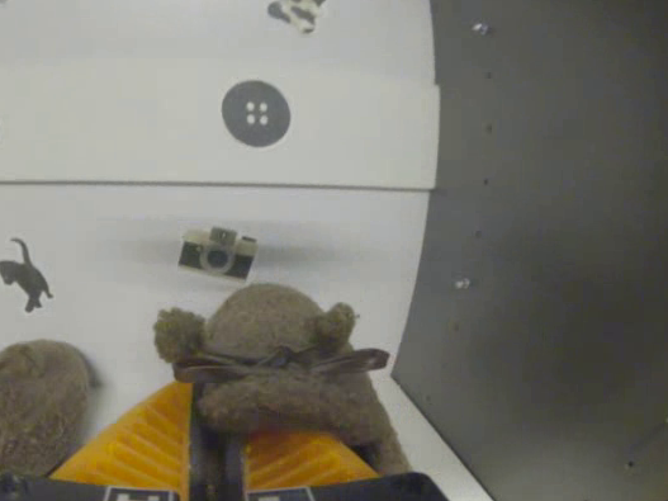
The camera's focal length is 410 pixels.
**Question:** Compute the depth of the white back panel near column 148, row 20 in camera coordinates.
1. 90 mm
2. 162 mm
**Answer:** 2

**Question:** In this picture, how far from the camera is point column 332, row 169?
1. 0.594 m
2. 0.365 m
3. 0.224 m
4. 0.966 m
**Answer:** 3

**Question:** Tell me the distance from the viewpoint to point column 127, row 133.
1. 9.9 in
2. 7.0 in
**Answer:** 2

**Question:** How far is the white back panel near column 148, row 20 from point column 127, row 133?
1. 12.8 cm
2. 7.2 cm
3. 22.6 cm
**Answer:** 2

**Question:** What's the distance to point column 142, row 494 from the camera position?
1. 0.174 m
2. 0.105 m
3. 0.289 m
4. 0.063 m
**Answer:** 4

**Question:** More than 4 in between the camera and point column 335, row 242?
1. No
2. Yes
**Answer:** 2

